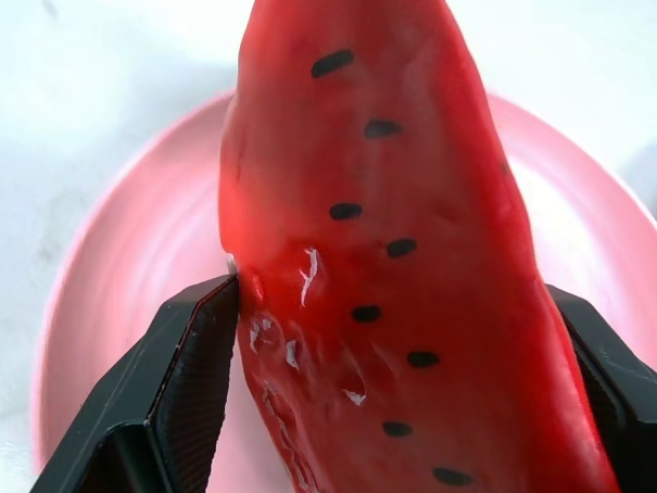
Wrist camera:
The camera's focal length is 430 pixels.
Between pixel (2, 299) and the watermelon slice seen at (389, 239), what's closest to the camera?
[1] pixel (2, 299)
[2] the watermelon slice seen at (389, 239)
-> 2
Between pixel (606, 325) and pixel (529, 177), what's closest to the camera?
[1] pixel (606, 325)
[2] pixel (529, 177)
-> 1
Between pixel (199, 236) and pixel (344, 470), what's closest to the camera?
[1] pixel (199, 236)
[2] pixel (344, 470)
-> 2
Distance of pixel (380, 58) from the lens?
[1] 65 mm
[2] 116 mm
[3] 208 mm
[4] 36 mm
-> 1
